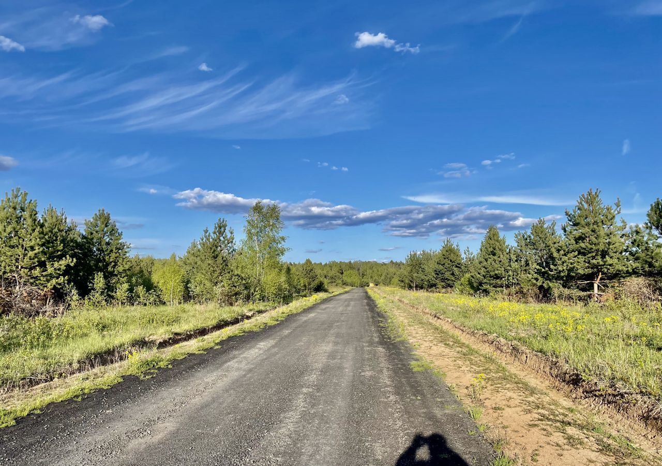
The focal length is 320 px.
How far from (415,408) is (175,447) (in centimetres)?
392

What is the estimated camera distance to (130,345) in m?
11.1

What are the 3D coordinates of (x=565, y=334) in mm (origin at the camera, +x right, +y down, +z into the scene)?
(7003, 3041, 9711)

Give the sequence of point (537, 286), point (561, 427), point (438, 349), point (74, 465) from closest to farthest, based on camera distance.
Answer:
point (74, 465) → point (561, 427) → point (438, 349) → point (537, 286)

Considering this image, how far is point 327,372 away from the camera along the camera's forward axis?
327 inches

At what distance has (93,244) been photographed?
31094 millimetres

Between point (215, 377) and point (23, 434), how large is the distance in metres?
3.50

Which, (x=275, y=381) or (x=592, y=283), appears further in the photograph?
(x=592, y=283)

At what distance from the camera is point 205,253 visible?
28078 mm

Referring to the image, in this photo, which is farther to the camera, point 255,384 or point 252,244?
point 252,244

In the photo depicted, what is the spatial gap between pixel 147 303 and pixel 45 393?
2330 centimetres

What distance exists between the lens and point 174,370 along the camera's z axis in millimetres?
8289

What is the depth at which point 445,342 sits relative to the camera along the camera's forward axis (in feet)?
38.4

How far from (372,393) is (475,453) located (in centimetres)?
262

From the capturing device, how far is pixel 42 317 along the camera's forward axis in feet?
40.5

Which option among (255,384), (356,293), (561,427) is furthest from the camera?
(356,293)

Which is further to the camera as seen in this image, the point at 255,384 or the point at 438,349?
the point at 438,349

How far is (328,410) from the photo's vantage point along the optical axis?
577 centimetres

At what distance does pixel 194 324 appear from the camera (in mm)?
15555

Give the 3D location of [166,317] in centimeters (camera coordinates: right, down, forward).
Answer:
(-909, 464, 1791)

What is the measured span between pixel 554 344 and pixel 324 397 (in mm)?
6501

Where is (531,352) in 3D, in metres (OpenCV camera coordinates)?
(5.21, 3.09, 8.42)

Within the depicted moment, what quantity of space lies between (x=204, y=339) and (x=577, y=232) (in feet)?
90.5
